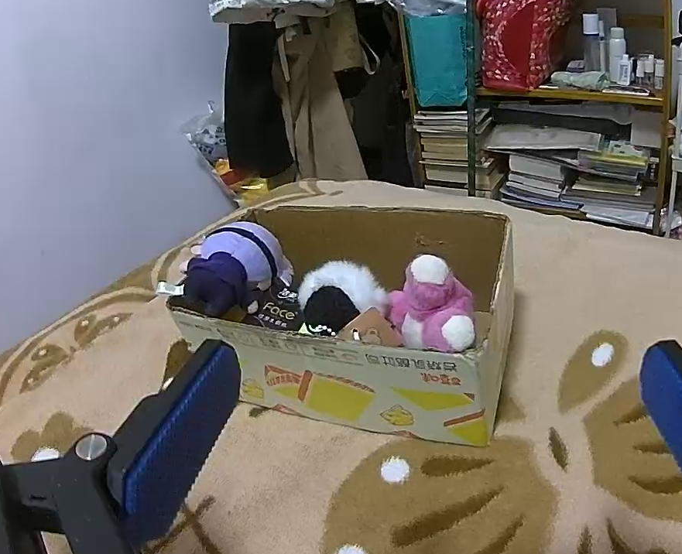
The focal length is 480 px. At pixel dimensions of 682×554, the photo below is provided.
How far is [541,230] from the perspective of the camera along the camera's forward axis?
0.532 meters

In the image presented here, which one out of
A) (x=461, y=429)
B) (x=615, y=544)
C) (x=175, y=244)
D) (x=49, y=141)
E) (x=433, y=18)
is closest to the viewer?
(x=615, y=544)

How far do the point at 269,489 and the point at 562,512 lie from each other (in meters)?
0.206

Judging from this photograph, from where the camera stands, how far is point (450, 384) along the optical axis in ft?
0.925

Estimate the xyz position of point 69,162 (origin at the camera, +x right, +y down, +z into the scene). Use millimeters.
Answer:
(-773, -276, 1153)

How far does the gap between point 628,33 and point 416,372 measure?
44.80 inches

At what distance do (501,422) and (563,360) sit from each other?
0.266 ft

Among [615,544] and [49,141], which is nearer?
[615,544]

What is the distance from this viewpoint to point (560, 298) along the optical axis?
425mm

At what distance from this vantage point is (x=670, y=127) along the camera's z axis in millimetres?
838

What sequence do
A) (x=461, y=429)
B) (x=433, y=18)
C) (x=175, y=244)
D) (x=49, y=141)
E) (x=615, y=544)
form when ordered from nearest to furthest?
(x=615, y=544) < (x=461, y=429) < (x=433, y=18) < (x=49, y=141) < (x=175, y=244)

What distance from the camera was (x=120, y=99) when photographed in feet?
3.931

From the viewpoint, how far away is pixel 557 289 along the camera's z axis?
435 millimetres

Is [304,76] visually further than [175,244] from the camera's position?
No

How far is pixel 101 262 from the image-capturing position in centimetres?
130.7

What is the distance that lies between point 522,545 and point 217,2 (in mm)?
1086

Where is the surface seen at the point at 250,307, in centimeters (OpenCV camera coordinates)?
(-6.9, 2.4, 35.9)

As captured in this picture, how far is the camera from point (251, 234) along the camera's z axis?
376mm

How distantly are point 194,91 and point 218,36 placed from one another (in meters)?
0.190

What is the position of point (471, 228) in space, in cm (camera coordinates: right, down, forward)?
(10.4, -3.8, 37.0)

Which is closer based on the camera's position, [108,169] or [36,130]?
[36,130]

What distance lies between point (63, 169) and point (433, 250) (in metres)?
1.168

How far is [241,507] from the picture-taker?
0.324 meters
